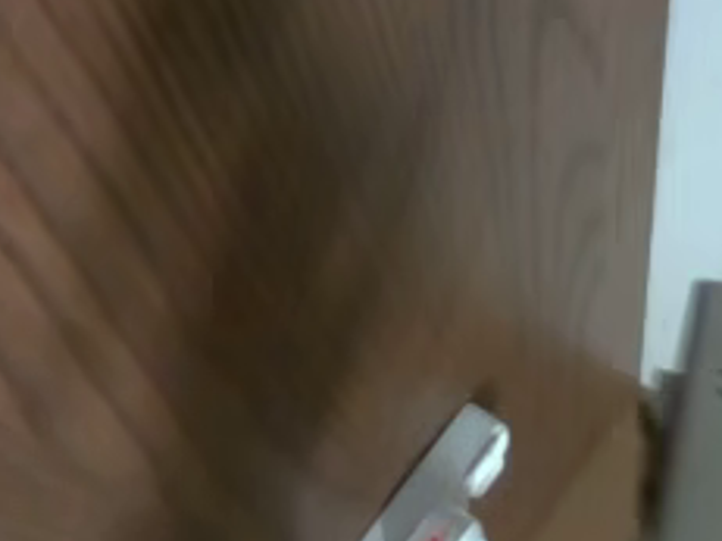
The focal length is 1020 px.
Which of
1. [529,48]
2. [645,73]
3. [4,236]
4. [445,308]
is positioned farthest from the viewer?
[645,73]

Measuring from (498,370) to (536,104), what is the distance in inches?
8.88

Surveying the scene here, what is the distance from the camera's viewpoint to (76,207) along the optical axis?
286 mm

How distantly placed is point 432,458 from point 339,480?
96 mm

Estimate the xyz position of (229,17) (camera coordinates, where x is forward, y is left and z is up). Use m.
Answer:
(0.290, 0.033, 0.068)

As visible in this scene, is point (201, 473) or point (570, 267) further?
point (570, 267)

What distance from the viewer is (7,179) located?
0.867 ft

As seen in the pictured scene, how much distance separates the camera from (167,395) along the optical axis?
36.6 centimetres

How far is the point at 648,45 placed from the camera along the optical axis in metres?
0.55

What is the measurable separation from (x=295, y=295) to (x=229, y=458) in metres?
0.07

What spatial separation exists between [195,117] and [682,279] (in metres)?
0.58

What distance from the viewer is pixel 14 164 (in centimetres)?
26.3

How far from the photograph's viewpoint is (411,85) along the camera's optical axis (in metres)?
0.38

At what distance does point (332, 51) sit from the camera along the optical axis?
1.095 ft

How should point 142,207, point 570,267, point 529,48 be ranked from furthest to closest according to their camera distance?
point 570,267, point 529,48, point 142,207

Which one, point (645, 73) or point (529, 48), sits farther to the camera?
point (645, 73)

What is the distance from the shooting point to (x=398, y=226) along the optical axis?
0.43 m

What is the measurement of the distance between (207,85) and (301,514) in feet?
0.89

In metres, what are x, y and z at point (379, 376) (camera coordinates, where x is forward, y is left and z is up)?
(0.500, -0.011, -0.051)

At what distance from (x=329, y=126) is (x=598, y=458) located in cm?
74.4

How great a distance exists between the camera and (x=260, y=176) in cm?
34.0

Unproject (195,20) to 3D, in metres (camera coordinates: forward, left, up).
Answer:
(0.281, 0.040, 0.064)

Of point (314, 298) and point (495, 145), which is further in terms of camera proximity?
point (495, 145)
